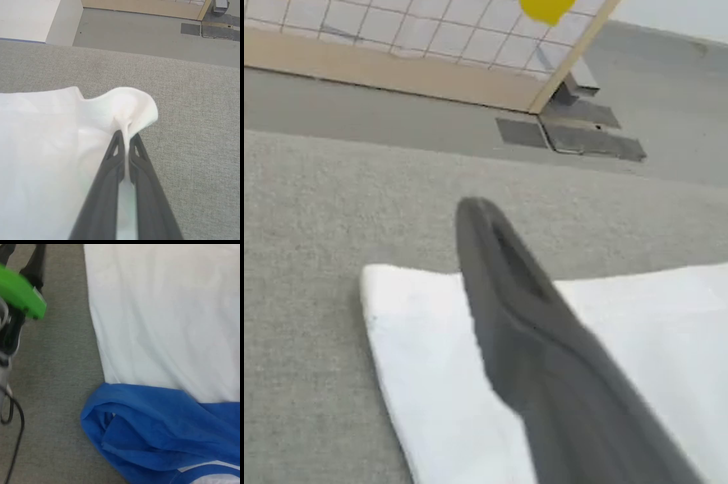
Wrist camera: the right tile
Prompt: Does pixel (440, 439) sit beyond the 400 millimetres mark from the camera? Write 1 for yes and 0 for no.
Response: 0

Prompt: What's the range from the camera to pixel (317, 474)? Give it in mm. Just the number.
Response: 187

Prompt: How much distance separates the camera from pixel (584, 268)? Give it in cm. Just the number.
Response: 30.0

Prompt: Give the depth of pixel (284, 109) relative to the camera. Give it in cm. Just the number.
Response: 77.7

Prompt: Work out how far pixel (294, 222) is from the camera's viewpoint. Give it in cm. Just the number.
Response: 24.3

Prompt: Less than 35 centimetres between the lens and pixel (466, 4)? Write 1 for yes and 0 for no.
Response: 0

